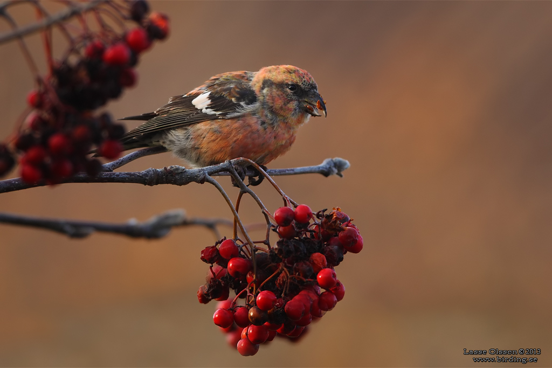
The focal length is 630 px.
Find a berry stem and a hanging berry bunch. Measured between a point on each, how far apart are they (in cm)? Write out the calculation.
Berry stem: pixel (234, 213), depth ≈ 35.4 cm
Hanging berry bunch: pixel (278, 277), depth ≈ 33.8 cm
Difference in the image plane ≈ 4.1 cm
Depth difference = 35.4 - 33.8 = 1.6 cm
Total distance = √(difference in the image plane² + depth difference²) = √(4.1² + 1.6²) = 4.4 cm
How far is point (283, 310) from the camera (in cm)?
33.4
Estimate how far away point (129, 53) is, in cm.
27.4
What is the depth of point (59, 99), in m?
0.272
